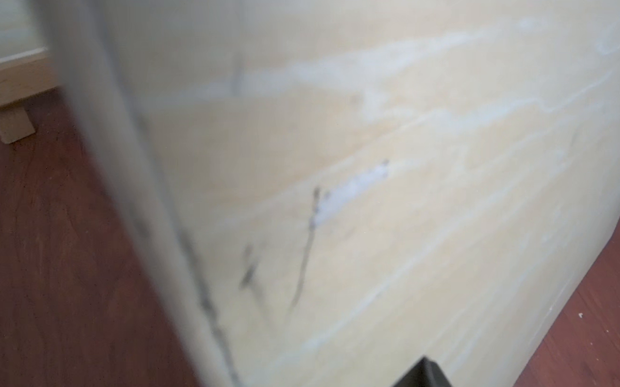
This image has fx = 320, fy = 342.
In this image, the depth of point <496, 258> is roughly 4 inches.
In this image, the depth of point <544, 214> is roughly 4 inches.
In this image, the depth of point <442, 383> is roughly 3 inches.
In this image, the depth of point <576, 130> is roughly 4 inches.
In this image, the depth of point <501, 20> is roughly 2 inches.
